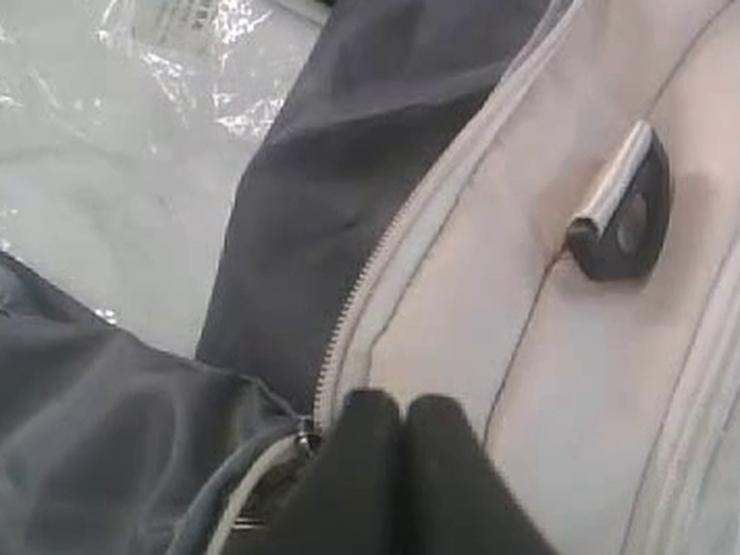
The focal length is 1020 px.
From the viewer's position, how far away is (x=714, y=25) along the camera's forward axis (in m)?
0.295

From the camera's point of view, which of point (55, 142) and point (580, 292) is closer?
point (580, 292)

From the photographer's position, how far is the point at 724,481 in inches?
9.53

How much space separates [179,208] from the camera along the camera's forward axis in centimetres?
43.2

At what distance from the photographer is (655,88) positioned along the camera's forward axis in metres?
0.296

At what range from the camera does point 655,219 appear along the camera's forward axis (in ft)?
0.908

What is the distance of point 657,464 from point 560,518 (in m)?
0.029

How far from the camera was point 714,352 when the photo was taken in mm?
248

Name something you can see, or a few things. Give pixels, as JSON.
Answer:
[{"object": "zip", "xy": [348, 310]}]

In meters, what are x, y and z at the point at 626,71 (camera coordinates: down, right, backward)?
(-0.061, 0.076, -0.297)

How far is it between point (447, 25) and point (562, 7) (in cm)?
6.2

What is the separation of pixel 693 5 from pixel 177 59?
24.2 centimetres

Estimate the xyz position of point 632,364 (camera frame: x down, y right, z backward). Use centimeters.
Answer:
(2.1, 6.4, -25.2)

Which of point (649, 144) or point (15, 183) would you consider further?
point (15, 183)

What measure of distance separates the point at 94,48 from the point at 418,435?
1.291 feet

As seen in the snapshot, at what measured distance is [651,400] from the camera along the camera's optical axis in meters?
0.244

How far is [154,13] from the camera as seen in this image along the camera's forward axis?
0.460 metres
